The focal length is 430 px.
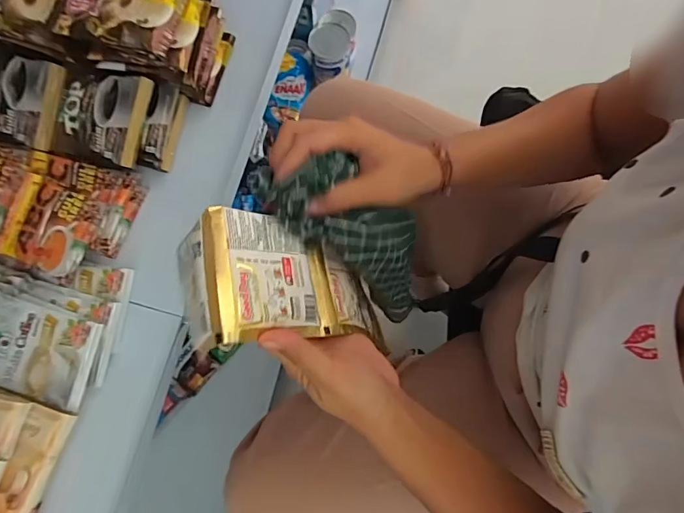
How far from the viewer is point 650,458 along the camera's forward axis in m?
0.22

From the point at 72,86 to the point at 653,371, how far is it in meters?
0.53

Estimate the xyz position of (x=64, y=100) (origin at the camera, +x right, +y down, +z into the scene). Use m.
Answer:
(-0.274, -0.154, 0.428)

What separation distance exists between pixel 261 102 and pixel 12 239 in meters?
0.30

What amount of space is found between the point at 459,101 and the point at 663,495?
67.69 inches

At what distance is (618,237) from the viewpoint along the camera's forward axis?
261 mm

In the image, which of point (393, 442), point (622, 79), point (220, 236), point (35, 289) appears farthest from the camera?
point (35, 289)

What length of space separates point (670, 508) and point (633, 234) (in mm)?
139

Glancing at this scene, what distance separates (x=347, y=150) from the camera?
0.32 m

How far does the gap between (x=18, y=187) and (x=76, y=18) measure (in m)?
0.17

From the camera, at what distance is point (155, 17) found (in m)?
0.40

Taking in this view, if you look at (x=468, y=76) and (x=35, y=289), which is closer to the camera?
(x=35, y=289)

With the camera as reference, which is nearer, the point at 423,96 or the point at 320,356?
the point at 320,356

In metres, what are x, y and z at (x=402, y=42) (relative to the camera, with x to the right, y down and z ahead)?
(0.208, -0.740, 1.500)

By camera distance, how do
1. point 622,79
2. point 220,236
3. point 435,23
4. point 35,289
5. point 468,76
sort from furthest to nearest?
point 468,76 → point 435,23 → point 35,289 → point 622,79 → point 220,236

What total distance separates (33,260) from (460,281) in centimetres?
47.2

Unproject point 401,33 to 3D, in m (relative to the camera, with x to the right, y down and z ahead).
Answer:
(0.201, -0.753, 1.463)

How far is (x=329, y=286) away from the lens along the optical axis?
319 millimetres

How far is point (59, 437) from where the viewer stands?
1.286 feet

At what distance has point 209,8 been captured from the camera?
0.43m

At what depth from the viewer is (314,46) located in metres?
0.76

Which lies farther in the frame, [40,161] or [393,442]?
[40,161]

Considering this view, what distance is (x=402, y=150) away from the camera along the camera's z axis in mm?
331
